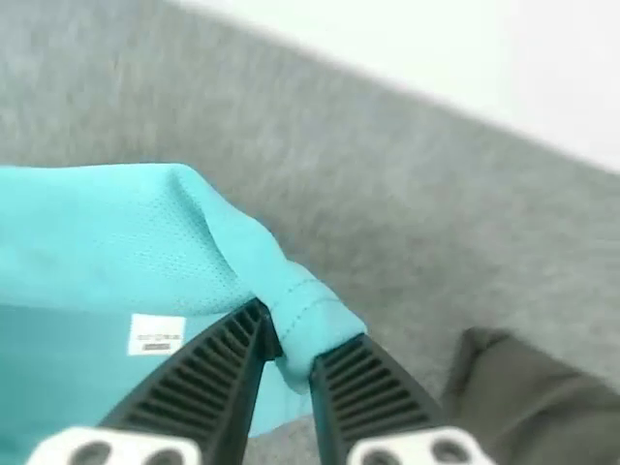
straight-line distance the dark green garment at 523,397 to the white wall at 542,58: 284 mm.
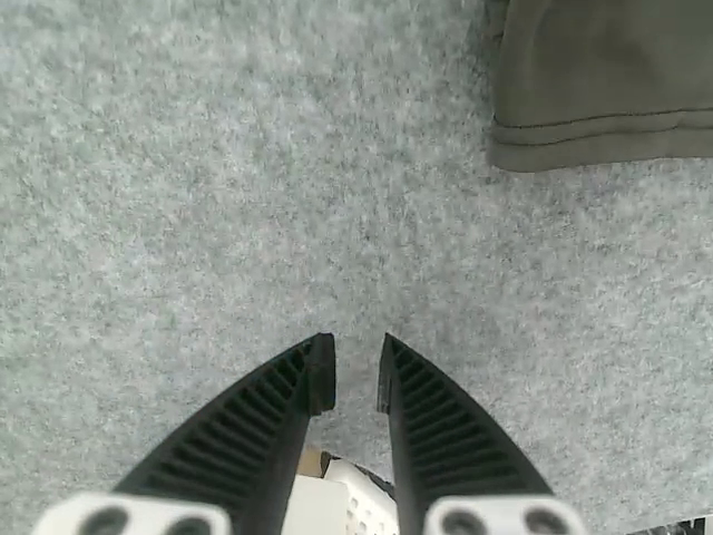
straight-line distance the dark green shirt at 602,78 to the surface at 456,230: 78 mm.
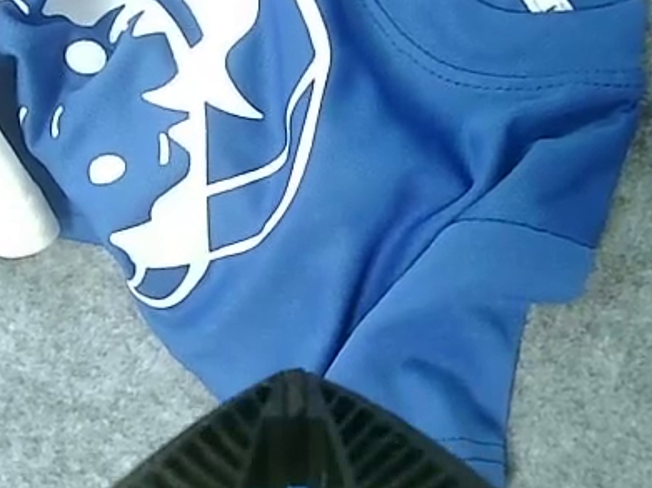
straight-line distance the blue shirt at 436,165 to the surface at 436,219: 16 mm.
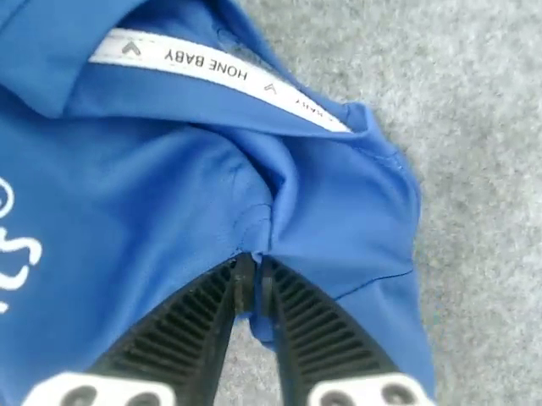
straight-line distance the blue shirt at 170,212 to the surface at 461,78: 130 mm.
